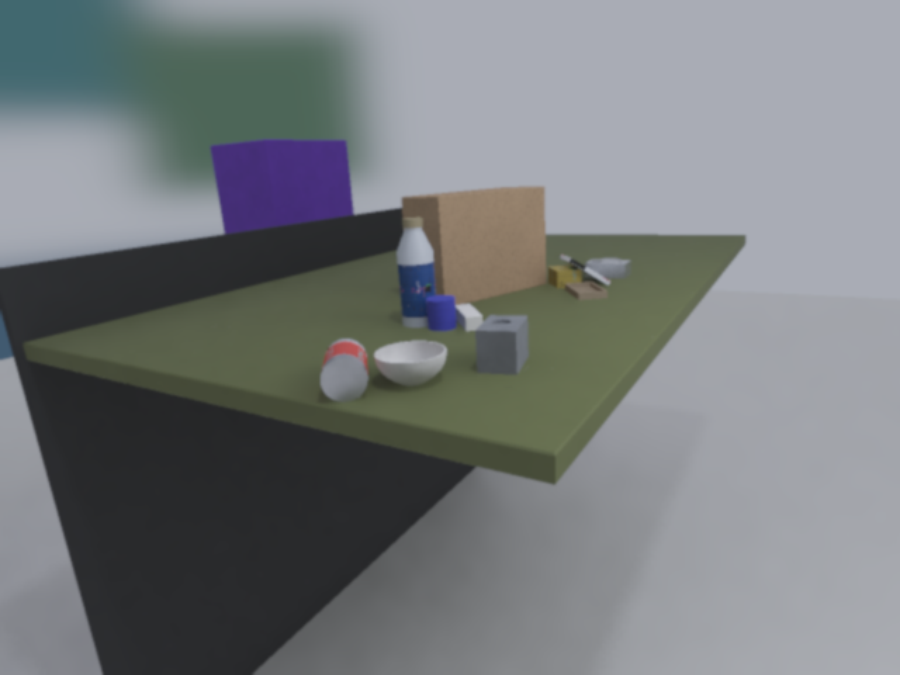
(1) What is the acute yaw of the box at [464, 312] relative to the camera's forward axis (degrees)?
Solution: 10 deg
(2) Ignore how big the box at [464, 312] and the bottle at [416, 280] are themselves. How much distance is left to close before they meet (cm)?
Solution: 2.9 centimeters
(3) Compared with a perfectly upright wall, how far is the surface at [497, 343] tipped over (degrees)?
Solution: 0 deg
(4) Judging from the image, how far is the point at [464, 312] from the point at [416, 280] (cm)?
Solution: 8.6 centimeters
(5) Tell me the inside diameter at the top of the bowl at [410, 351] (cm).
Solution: 7.7 centimeters
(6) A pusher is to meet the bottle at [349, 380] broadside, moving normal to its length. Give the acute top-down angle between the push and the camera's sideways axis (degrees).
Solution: 7 deg
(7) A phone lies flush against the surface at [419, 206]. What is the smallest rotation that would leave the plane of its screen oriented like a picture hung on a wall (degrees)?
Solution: 0 deg
